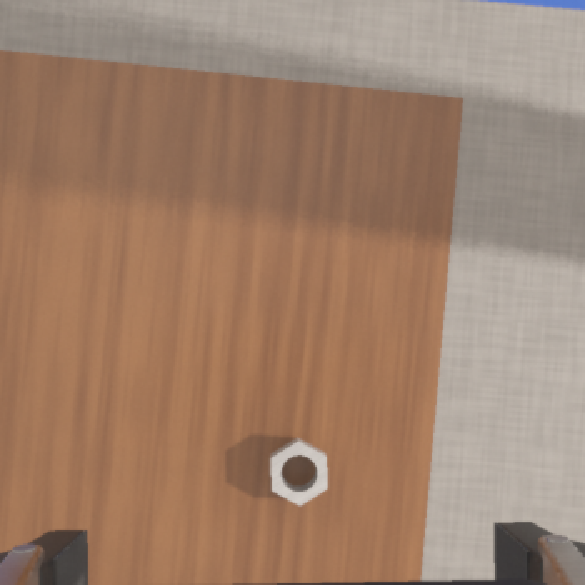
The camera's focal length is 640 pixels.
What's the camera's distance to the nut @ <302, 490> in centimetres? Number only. 28.7
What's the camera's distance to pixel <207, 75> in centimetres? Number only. 31.8
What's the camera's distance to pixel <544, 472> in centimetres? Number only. 30.3
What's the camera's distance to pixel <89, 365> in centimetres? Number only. 30.2
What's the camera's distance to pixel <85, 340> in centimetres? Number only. 30.3
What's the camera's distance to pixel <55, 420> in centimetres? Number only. 29.9
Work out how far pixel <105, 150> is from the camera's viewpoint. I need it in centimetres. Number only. 31.3
